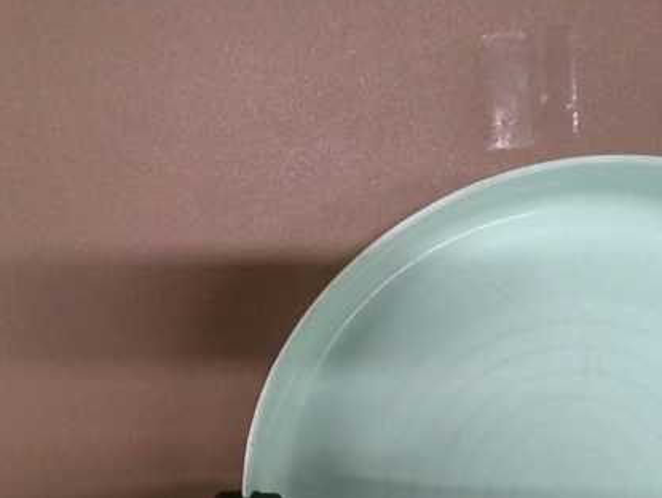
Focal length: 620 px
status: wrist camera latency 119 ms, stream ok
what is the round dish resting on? It's resting on a brown surface.
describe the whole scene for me A pale green round dish with a raised rim sits on a plain brown surface, partly cut off by the frame. Shiny, clear strips that look like tape are on the surface above it, and a soft dark shadow falls to its left. Small dark tips, probably the gripper's, just show at the bottom edge.
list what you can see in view A pale green round dish, a brown surface, some clear shiny strips that look like tape, and small dark tips at the bottom edge.
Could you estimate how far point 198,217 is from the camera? 162 mm.
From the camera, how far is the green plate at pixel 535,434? 162 mm.
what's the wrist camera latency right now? The wrist camera latency is 119 ms.
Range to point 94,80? 159 mm.
